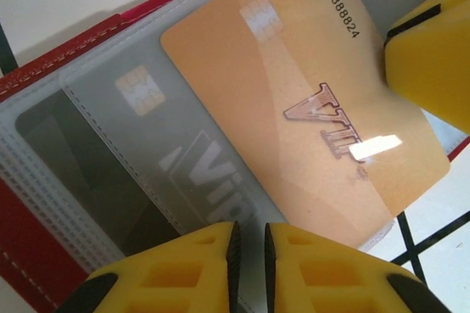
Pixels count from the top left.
### how far is the gold card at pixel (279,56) away from the gripper tips
A) 3.6 cm B) 5.1 cm
B

